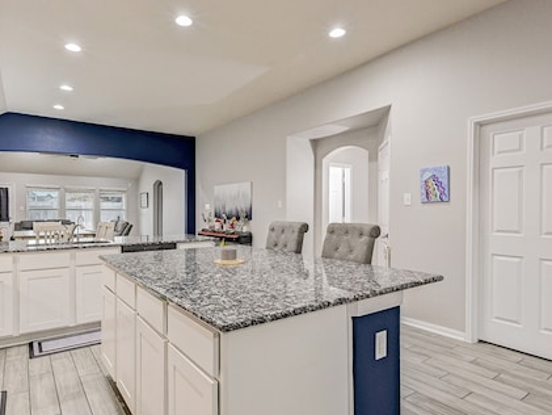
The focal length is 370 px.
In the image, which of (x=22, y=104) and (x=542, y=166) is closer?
(x=542, y=166)

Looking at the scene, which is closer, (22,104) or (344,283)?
(344,283)

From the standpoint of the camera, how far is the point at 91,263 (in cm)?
357

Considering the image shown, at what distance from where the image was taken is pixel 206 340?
3.97ft

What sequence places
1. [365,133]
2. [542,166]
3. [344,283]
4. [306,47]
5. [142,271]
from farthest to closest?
[365,133]
[306,47]
[542,166]
[142,271]
[344,283]

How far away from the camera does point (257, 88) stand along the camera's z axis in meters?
5.09

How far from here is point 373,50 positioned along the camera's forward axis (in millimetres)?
4055

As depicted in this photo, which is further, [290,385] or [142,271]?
[142,271]

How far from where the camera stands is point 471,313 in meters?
3.38

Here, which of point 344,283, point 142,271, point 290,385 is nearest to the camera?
point 290,385

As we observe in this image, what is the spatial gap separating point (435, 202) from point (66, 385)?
3.48 m

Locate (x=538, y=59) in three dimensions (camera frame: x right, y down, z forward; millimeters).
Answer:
(2021, -1132, 3104)

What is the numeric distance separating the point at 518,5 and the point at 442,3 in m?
0.59

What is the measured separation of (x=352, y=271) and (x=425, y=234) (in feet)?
6.62

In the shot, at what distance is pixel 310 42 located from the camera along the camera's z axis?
12.6 feet

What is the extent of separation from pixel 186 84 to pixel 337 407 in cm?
436

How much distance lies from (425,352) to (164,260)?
2297mm

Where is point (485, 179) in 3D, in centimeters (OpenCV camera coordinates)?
(185, -24, 346)

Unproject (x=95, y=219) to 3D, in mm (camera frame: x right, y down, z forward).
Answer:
(-5327, 380, 10623)

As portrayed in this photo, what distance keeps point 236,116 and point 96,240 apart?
3.31 m

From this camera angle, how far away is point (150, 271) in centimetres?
203

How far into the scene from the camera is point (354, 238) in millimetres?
2554

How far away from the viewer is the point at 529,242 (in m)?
3.19
